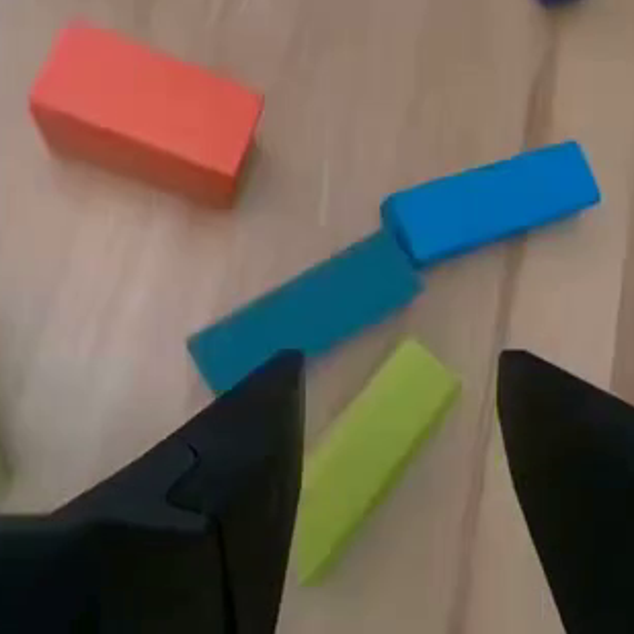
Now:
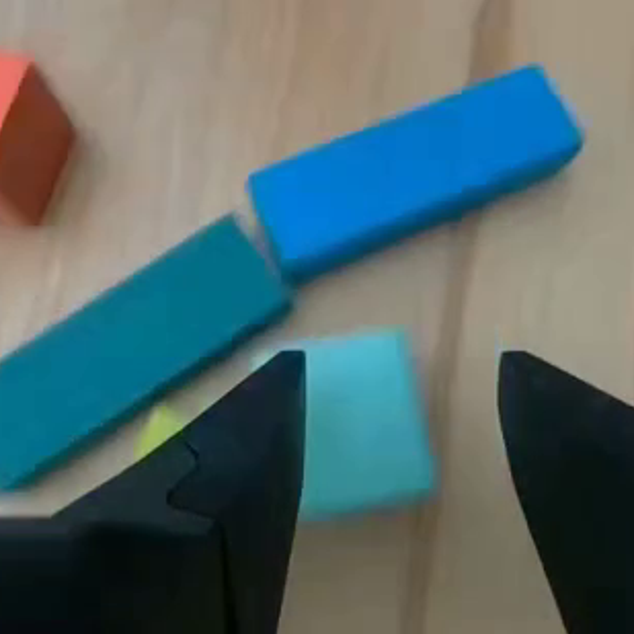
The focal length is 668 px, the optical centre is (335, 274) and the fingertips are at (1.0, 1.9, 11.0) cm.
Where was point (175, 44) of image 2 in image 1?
[324, 86]
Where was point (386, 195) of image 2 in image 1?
[480, 221]
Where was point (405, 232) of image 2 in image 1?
[482, 245]
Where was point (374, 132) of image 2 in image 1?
[473, 176]
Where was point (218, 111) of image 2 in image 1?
[355, 142]
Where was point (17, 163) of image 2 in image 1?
[238, 167]
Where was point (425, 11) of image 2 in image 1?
[498, 85]
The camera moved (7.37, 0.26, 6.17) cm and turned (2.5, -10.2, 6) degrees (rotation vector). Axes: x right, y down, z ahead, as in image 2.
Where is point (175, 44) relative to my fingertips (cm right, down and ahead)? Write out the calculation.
In image 1: (324, 86)
Lens distortion: small
Corrected for the turn = (324, 86) rotated by (-2.5, 10.2, -6) degrees = (425, 111)
Parallax in x = 425 - 175 = 250 px
Pixels from centre = 425 - 335 = 90 px
Depth = (focal length · move right - pixels from centre · move ahead) / parallax = (668 · 7.37 - 90 · 6.17) / 250 = (4923.16 - 555.3) / 250 = 4367.86 / 250 = 17.5 cm
Right of the camera = (x - centre x) · depth / focal length = (175 - 335) · 17.5 / 668 = -4.2 cm
Down from the camera = (y - centre y) · depth / focal length = (44 - 274) · 17.5 / 668 = -6.0 cm
Offset = (right, down, depth) - fingertips = (-4.2, -6.0, 17.5) - (1.0, 1.9, 11.0) = (-5.2, -7.9, 6.5) cm
If I closed now, would that point be between the fingertips? no
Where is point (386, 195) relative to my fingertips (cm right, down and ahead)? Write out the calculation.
In image 1: (480, 221)
Lens distortion: small
Corrected for the turn = (480, 221) rotated by (-2.5, 10.2, -6) degrees = (605, 226)
Parallax in x = 605 - 386 = 219 px
Pixels from centre = 605 - 335 = 270 px
Depth = (focal length · move right - pixels from centre · move ahead) / parallax = (668 · 7.37 - 270 · 6.17) / 219 = (4923.16 - 1665.9) / 219 = 3257.26 / 219 = 14.9 cm
Right of the camera = (x - centre x) · depth / focal length = (386 - 335) · 14.9 / 668 = 1.1 cm
Down from the camera = (y - centre y) · depth / focal length = (195 - 274) · 14.9 / 668 = -1.8 cm
Offset = (right, down, depth) - fingertips = (1.1, -1.8, 14.9) - (1.0, 1.9, 11.0) = (0.1, -3.7, 3.9) cm
If I closed now, would that point be between the fingertips? no
